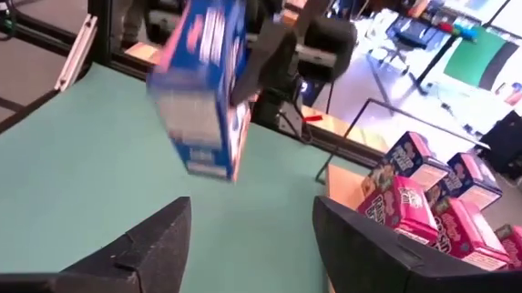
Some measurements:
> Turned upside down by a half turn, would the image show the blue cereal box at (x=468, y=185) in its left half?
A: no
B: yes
B
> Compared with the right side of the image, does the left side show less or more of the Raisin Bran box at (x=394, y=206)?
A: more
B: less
B
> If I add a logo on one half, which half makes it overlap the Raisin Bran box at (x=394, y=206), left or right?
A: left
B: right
B
